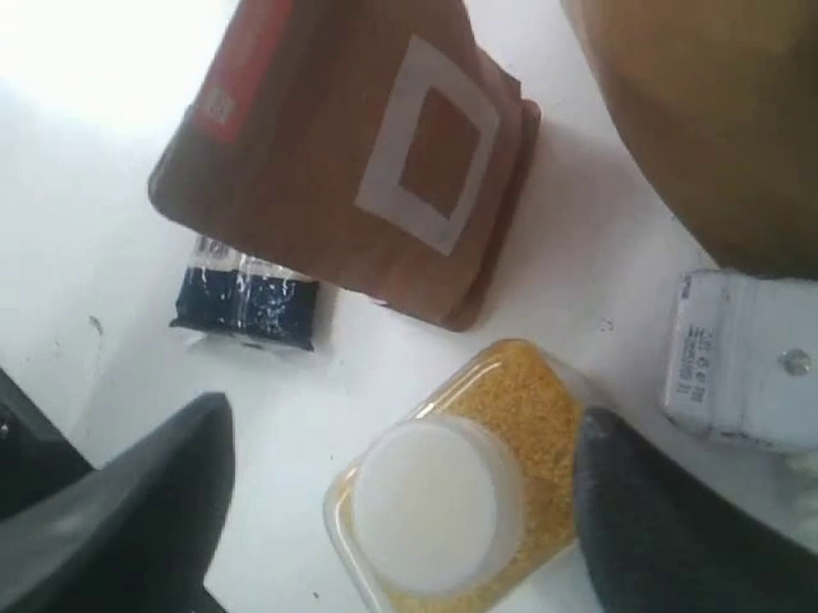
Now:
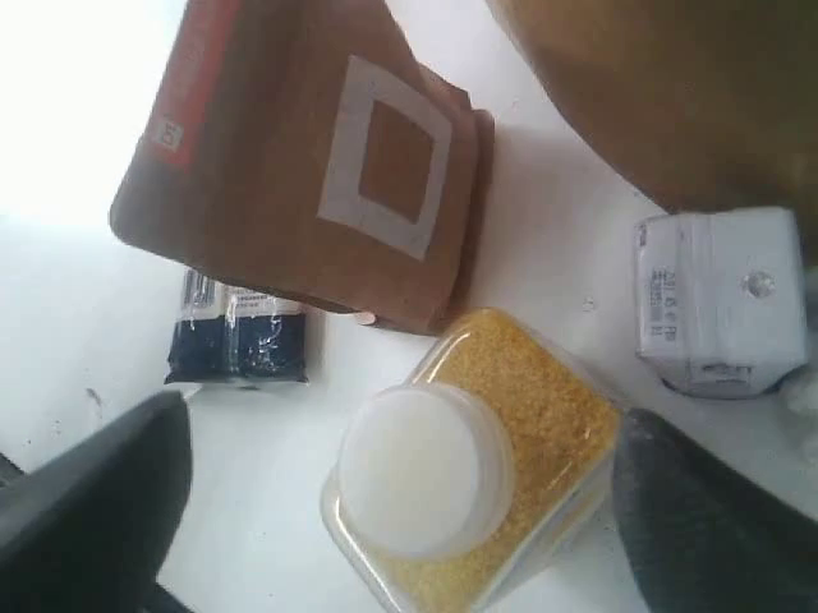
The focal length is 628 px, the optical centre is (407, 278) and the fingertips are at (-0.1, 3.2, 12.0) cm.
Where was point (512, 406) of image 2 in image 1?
[530, 447]
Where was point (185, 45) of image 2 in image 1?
[247, 13]
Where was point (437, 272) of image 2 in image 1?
[461, 268]
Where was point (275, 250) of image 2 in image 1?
[307, 236]
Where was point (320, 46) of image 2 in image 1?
[383, 22]
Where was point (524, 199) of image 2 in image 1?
[559, 202]
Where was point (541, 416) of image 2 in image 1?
[557, 463]
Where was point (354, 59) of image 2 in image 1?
[416, 40]
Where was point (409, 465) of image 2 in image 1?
[425, 504]
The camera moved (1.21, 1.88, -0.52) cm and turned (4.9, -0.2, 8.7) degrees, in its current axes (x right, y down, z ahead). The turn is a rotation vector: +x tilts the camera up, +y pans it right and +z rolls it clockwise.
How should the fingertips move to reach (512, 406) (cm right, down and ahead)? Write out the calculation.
Match in image 1: (530, 447)
Lens distortion: small
Without the rotation = (530, 447) rotated by (-4.9, 0.2, -8.7) degrees = (564, 484)
Shift in y = 484 − 406 = 78 px
Pixels from centre = 484 − 278 = 206 px
Depth = (focal length × move down − pixels from centre × move ahead) / shift = (628 × 1.88 − 206 × (-0.52)) / 78 = (1180.64 − (-107.12)) / 78 = 1287.76 / 78 = 16.5 cm
Right of the camera = (x − centre x) × depth / focal length = (512 − 407) × 16.5 / 628 = 2.8 cm
Down from the camera = (y − centre y) × depth / focal length = (406 − 278) × 16.5 / 628 = 3.4 cm
From the fingertips = (right, down, depth) − fingertips = (2.8, 3.4, 16.5) − (-0.1, 3.2, 12.0) = (2.9, 0.2, 4.5) cm
Between the fingers? no
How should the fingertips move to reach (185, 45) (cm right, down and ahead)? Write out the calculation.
Match in image 1: (247, 13)
Lens distortion: small
Without the rotation = (247, 13) rotated by (-4.9, 0.2, -8.7) degrees = (221, 100)
Shift in y = 100 − 45 = 55 px
Pixels from centre = 100 − 278 = -178 px
Depth = (focal length × move down − pixels from centre × move ahead) / shift = (628 × 1.88 − (-178) × (-0.52)) / 55 = (1180.64 − 92.56) / 55 = 1088.08 / 55 = 19.8 cm
Right of the camera = (x − centre x) × depth / focal length = (185 − 407) × 19.8 / 628 = -7.0 cm
Down from the camera = (y − centre y) × depth / focal length = (45 − 278) × 19.8 / 628 = -7.3 cm
From the fingertips = (right, down, depth) − fingertips = (-7.0, -7.3, 19.8) − (-0.1, 3.2, 12.0) = (-6.9, -10.5, 7.8) cm
Between the fingers? no
